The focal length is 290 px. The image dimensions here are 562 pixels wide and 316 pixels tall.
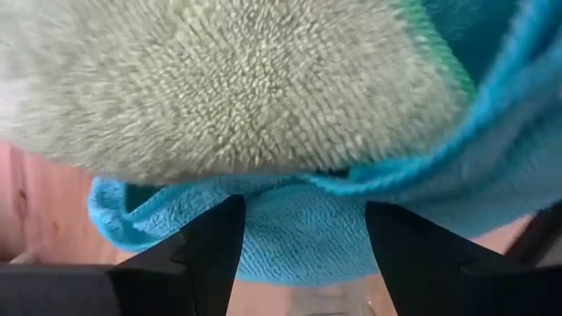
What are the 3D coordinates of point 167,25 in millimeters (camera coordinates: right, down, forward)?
(-32, -37, 78)

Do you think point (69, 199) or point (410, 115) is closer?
point (410, 115)

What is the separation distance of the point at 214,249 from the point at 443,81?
7.6 centimetres

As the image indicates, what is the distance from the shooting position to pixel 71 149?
86 mm

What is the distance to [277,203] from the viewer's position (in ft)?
0.357

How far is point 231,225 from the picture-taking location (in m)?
0.084

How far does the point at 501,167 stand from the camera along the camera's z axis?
92 millimetres

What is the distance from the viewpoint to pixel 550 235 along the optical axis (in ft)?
0.570

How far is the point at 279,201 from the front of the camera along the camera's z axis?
10.9 cm

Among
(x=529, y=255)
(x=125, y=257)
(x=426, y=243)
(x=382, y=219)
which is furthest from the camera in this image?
(x=125, y=257)

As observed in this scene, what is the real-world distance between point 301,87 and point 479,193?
0.242 feet

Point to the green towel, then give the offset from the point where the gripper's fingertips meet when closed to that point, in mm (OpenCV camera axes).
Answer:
[220, 80], offset (-28, -42, -29)

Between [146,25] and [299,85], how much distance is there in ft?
0.150

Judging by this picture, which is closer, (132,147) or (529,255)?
(132,147)

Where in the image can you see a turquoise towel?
(303, 232)

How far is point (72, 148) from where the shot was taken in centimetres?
8.6

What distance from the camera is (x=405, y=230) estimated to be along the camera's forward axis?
7.8 cm

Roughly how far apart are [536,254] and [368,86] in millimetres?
188

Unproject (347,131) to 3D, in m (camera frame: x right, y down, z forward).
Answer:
(0.019, -0.008, 0.082)
